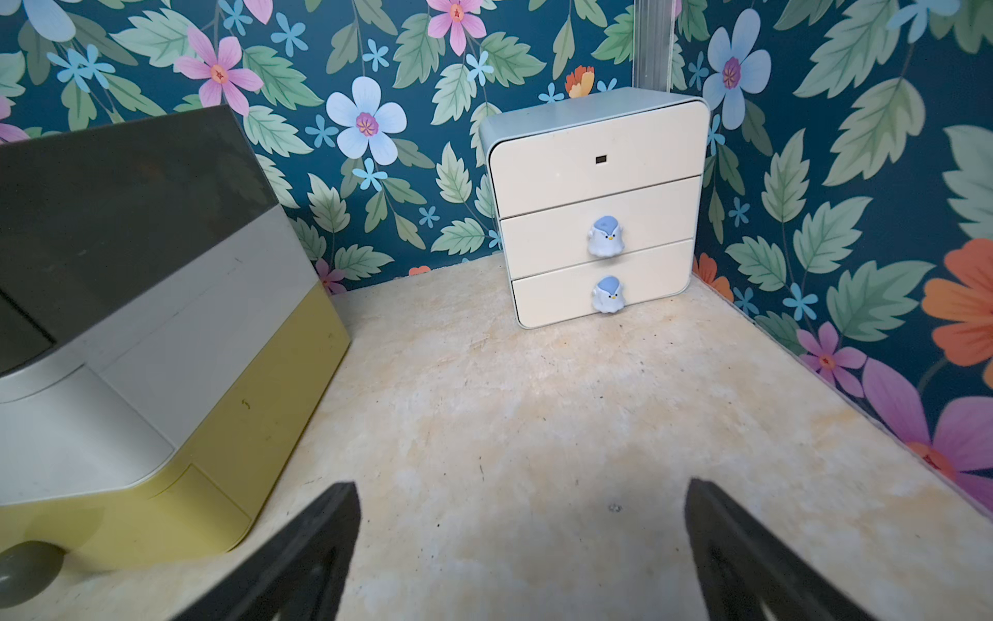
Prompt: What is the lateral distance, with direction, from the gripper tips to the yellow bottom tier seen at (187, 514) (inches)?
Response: 7.6 in left

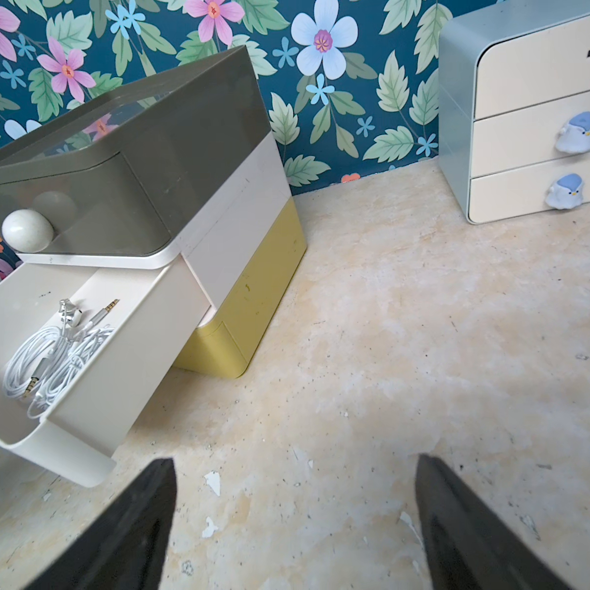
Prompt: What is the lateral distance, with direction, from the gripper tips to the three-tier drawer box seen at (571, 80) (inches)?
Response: 9.3 in right

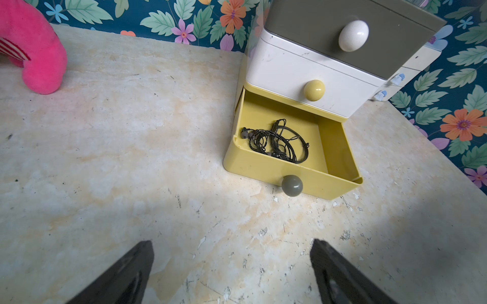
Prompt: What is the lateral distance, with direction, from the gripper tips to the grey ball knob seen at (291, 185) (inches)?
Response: 3.0 in right

